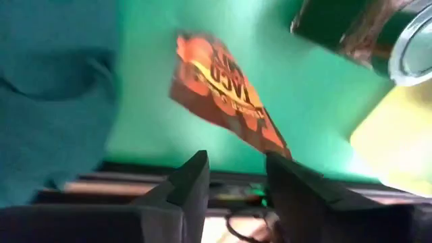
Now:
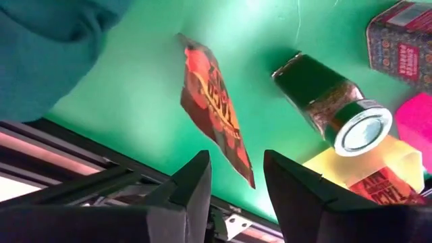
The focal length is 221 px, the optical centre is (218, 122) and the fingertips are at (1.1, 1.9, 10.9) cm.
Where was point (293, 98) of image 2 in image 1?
[320, 43]
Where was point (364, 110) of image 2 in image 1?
[416, 15]
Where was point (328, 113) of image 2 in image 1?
[368, 42]
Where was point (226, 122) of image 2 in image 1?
[242, 103]
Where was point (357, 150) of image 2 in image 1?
[430, 70]
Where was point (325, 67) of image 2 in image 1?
out of view
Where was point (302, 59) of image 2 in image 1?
out of view
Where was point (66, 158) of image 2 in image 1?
[142, 187]
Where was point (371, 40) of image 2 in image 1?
out of view
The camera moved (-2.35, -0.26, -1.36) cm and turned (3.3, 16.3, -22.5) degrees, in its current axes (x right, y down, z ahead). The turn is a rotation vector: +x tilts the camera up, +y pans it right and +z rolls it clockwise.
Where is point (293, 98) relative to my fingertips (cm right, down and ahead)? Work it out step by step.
In image 1: (320, 43)
Lens distortion: small
Corrected for the turn = (320, 43) rotated by (-3.3, -16.3, 22.5) degrees = (269, 92)
Shift in x = 269 - 293 = -24 px
Pixels from centre = 269 - 218 = 51 px
Depth = (focal length * move right - pixels from centre * move ahead) / shift = (221 * (-2.35) - 51 * (-1.36)) / (-24) = (-519.35 - (-69.36)) / (-24) = -449.99 / (-24) = 18.7 cm
Right of the camera = (x - centre x) * depth / focal length = (293 - 218) * 18.7 / 221 = 6.3 cm
Down from the camera = (y - centre y) * depth / focal length = (98 - 122) * 18.7 / 221 = -2.0 cm
Offset = (right, down, depth) - fingertips = (6.3, -2.0, 18.7) - (1.1, 1.9, 10.9) = (5.2, -3.9, 7.8) cm
Between the fingers? no
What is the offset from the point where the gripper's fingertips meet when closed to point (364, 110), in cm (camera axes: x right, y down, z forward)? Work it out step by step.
In image 1: (416, 15)
Lens distortion: small
Corrected for the turn = (416, 15) rotated by (-3.3, -16.3, 22.5) degrees = (340, 104)
Shift in x = 340 - 364 = -24 px
Pixels from centre = 340 - 218 = 122 px
Depth = (focal length * move right - pixels from centre * move ahead) / shift = (221 * (-2.35) - 122 * (-1.36)) / (-24) = (-519.35 - (-165.92)) / (-24) = -353.43 / (-24) = 14.7 cm
Right of the camera = (x - centre x) * depth / focal length = (364 - 218) * 14.7 / 221 = 9.7 cm
Down from the camera = (y - centre y) * depth / focal length = (110 - 122) * 14.7 / 221 = -0.8 cm
Offset = (right, down, depth) - fingertips = (9.7, -0.8, 14.7) - (1.1, 1.9, 10.9) = (8.6, -2.7, 3.8) cm
Between the fingers? no
